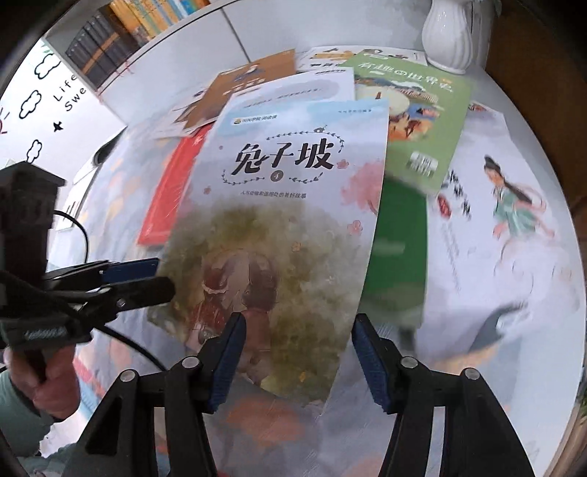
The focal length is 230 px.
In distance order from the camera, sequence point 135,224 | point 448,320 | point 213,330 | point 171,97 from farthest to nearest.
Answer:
1. point 171,97
2. point 135,224
3. point 213,330
4. point 448,320

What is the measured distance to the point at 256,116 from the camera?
18.3 centimetres

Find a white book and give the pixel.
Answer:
[495,219]

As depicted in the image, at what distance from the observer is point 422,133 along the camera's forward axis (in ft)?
0.460

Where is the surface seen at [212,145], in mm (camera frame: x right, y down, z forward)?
(-80, -108, 187)

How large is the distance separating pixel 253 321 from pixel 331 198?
8.3cm

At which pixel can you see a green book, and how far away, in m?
(414, 121), 0.147 m

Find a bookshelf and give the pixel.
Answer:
[121,33]

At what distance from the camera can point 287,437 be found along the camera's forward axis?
0.364 feet

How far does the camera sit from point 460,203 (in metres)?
0.117

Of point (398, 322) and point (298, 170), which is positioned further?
point (298, 170)

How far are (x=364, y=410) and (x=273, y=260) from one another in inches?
4.11

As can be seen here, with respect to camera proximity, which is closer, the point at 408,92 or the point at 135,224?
the point at 408,92

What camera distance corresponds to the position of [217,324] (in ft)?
0.421

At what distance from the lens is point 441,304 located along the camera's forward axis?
0.356ft

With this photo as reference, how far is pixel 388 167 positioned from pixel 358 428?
0.171 m

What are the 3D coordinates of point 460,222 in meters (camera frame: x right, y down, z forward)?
(0.104, -0.022, 0.114)

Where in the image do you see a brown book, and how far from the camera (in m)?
[239, 87], 0.249 m

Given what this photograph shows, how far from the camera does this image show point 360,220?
4.66 inches

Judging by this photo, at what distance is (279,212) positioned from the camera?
0.444ft

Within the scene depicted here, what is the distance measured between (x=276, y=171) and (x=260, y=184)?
0.52 inches
